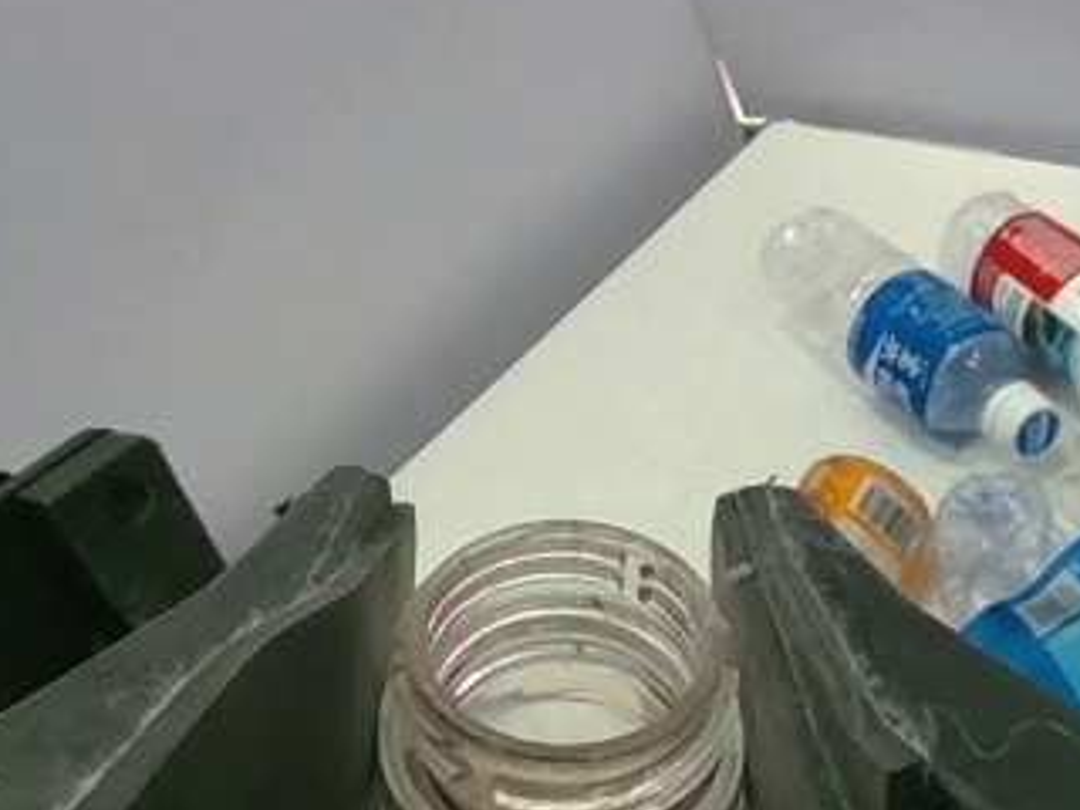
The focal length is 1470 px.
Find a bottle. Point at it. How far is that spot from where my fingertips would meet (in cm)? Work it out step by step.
Where the fingertips would meet: pixel (564, 508), depth ≈ 14.9 cm
Bottle: pixel (885, 315), depth ≈ 72.7 cm
Ahead = object depth − fingertip depth = 72.7 − 14.9 = 57.8 cm
Right of the fingertips ≈ 14.8 cm
Down from the fingertips ≈ -2.5 cm
Total distance = √(ahead² + right² + down²) = √(57.8² + 14.8² + (-2.5)²) = 59.7 cm
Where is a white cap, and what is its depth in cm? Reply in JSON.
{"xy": [1017, 416], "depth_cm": 66.5}
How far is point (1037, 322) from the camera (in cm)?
69.2
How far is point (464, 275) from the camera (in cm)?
93.5
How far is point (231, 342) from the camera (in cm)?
83.2
